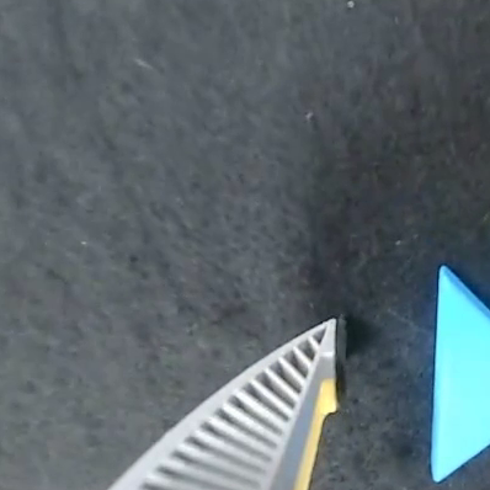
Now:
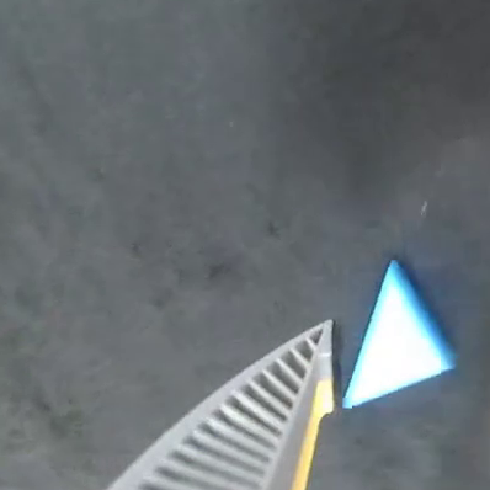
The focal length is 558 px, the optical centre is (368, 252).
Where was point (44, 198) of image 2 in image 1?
[5, 167]
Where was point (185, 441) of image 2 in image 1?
on the gripper
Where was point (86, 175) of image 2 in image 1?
[69, 150]
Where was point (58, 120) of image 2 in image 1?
[52, 69]
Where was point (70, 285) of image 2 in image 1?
[8, 287]
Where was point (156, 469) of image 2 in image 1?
on the gripper
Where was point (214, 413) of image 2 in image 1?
on the gripper
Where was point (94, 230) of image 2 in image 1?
[59, 225]
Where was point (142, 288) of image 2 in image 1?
[102, 314]
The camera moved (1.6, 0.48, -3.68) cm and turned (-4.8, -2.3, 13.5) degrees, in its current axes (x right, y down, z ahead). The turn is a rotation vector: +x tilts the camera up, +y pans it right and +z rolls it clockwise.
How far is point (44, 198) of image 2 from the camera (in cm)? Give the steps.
In image 1: (5, 167)
Lens distortion: small
With the camera's turn undone = (5, 167) rotated by (4.8, 2.3, -13.5) degrees = (18, 206)
Disparity in x = 18 - 44 = -26 px
Pixels from centre = 18 - 368 = -350 px
Depth = (focal length * move right - pixels from centre * move ahead) / disparity = (558 * 1.6 - (-350) * (-3.68)) / (-26) = (892.8 - 1288) / (-26) = -395.2 / (-26) = 15.2 cm
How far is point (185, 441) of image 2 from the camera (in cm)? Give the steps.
In image 1: it moves with the camera, so can't triangulate
Depth by eye ≈ 8.8 cm
